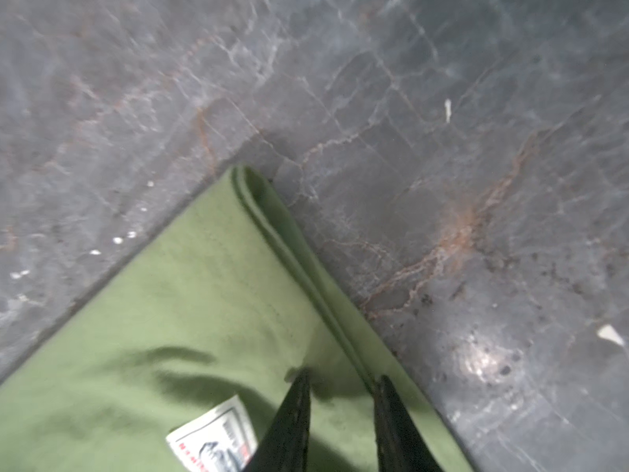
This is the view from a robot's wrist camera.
- Suppose another picture is butted against this photo's left edge. Is the white care label near (213, 443) nearer that shared border than the opposite edge?
= yes
- Suppose a sheet of paper hides the photo's left half. Would most of the white care label near (213, 443) be hidden?
= yes
